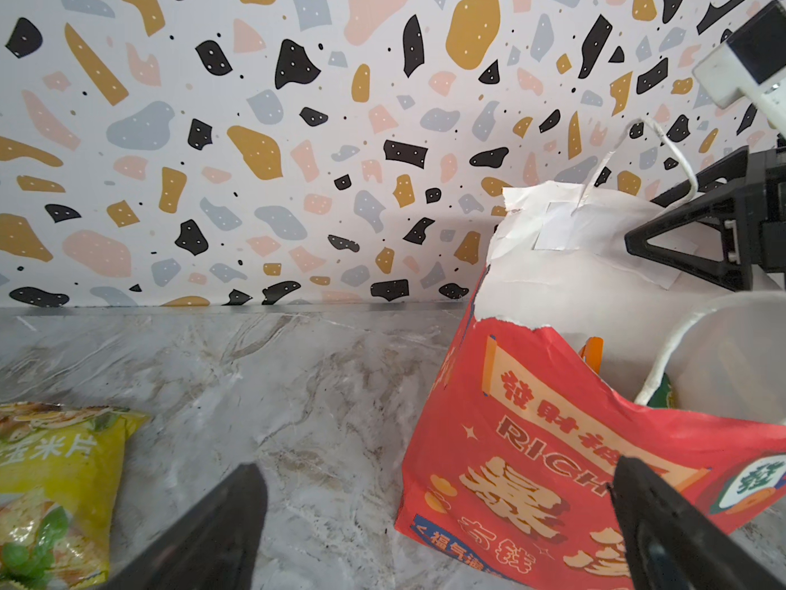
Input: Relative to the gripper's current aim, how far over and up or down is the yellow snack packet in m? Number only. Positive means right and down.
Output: [-0.285, +0.146]
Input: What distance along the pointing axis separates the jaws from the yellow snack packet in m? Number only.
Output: 0.102
